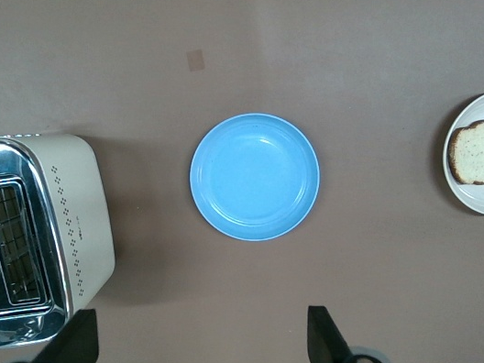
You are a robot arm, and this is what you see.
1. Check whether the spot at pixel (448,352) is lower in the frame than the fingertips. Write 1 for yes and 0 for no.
1.
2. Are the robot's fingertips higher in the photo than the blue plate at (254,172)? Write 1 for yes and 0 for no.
0.
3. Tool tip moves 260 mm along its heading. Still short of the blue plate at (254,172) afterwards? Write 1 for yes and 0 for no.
1
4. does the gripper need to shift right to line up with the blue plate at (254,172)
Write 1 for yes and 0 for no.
1
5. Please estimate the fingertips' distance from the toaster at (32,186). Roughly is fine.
Roughly 12 in.
